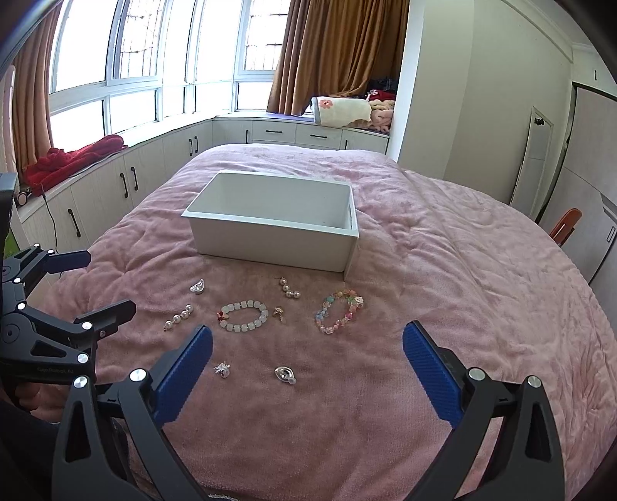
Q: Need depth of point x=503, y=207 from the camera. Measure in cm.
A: 89.7
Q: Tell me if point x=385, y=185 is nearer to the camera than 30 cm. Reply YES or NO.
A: NO
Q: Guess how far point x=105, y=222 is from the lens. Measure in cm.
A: 77.7
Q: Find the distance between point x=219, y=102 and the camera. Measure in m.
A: 2.056
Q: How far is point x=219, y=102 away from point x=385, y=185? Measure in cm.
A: 237.1
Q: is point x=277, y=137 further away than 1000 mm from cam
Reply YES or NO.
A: YES
